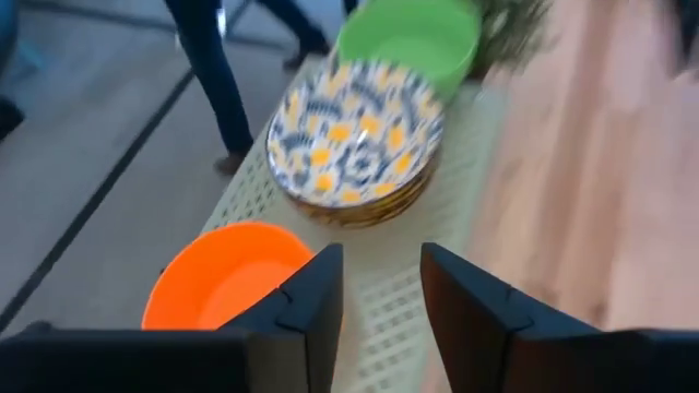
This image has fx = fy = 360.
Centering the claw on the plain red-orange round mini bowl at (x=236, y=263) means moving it 95 millimetres left and 76 millimetres down.
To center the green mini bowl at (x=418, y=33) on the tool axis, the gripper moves 52 millimetres right and 90 millimetres up.
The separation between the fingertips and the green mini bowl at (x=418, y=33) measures 293 millimetres.
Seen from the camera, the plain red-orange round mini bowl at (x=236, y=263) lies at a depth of 257 millimetres.
